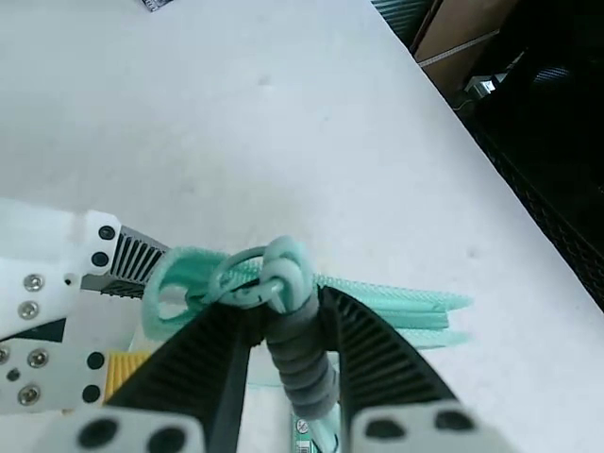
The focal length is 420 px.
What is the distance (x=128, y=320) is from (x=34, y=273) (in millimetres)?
188

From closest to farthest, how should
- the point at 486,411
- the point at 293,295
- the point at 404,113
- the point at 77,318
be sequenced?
the point at 293,295 < the point at 77,318 < the point at 486,411 < the point at 404,113

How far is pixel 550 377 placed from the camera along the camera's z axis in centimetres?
41.3

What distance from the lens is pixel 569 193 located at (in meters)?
0.582

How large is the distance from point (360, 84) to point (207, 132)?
0.612ft

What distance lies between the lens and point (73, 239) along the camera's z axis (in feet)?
0.486

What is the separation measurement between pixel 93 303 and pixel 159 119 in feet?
0.551

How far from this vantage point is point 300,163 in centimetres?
40.9

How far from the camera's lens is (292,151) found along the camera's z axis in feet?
1.351

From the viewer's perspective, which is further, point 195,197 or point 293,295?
point 195,197

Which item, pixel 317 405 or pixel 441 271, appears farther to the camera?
pixel 441 271

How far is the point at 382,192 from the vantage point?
42.9 cm

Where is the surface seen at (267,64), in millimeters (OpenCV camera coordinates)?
(-45, -168, 442)

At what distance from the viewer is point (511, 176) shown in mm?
642

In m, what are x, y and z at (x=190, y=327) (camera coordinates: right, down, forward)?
(-0.031, 0.026, 0.109)

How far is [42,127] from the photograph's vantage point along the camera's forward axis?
0.343m

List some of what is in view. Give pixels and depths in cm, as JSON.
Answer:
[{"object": "brown cardboard box", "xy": [462, 33], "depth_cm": 109.1}]

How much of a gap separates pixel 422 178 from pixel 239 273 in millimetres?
358
